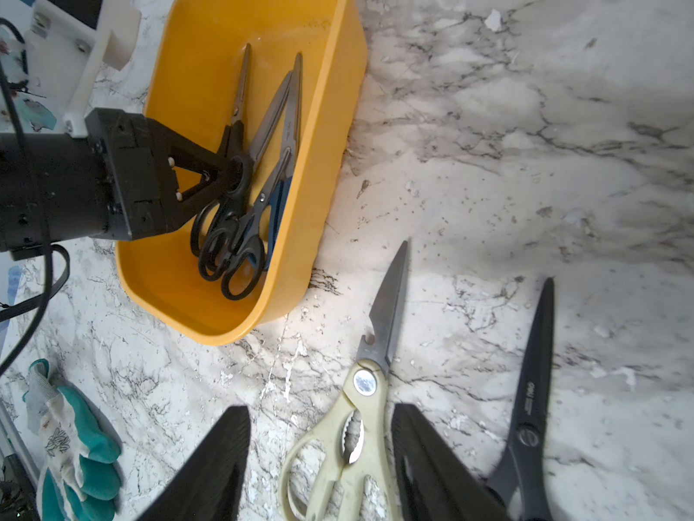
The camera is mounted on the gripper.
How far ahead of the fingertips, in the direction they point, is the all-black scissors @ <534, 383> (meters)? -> 0.045 m in the pointing direction.
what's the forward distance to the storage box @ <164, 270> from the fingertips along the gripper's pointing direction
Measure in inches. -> About 5.6 in along the axis.
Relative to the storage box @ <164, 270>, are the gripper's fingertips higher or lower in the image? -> In the image, the gripper's fingertips appear lower than the storage box @ <164, 270>.
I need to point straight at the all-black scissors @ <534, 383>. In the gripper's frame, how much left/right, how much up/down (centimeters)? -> Move the gripper 11.3 cm to the right and 3.2 cm down.
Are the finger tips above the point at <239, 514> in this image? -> Yes.
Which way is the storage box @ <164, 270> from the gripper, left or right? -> Left, judging by the image.
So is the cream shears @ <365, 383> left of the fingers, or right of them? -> For the cream shears @ <365, 383>, it's right.
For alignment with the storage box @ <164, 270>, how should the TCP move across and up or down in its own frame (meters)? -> To line the gripper up with the storage box @ <164, 270> in its own frame, it should move 0.120 m to the left and 0.024 m down.
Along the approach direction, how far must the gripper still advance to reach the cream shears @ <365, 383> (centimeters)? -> Approximately 7.0 cm.
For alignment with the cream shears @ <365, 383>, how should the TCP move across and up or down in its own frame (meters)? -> The alignment correction needed for the cream shears @ <365, 383> in gripper coordinates is 0.033 m to the right and 0.060 m down.
